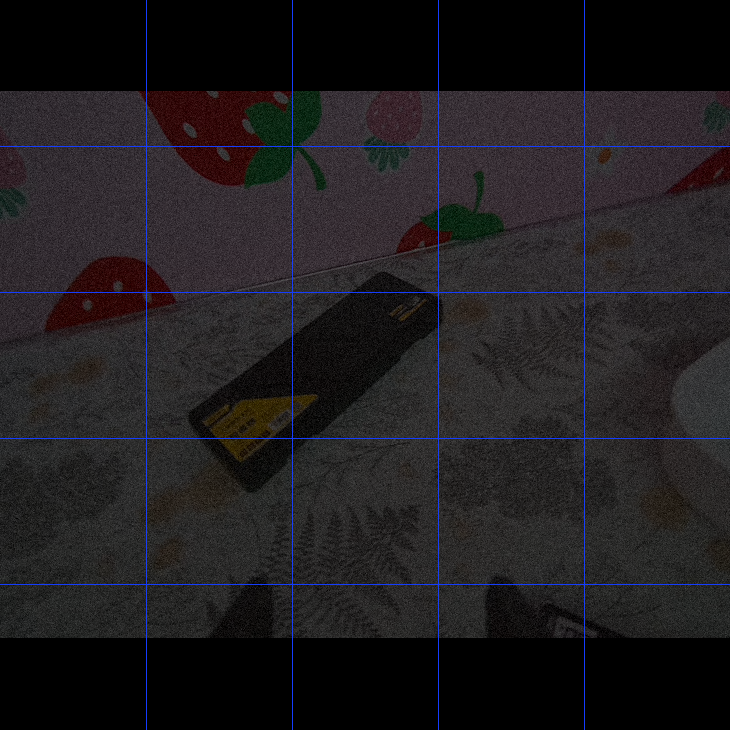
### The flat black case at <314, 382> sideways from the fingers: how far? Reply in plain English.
Roughly 5.5 cm to the left for the flat black case at <314, 382>.

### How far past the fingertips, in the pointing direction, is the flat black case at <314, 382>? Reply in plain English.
That'd be 27.5 cm.

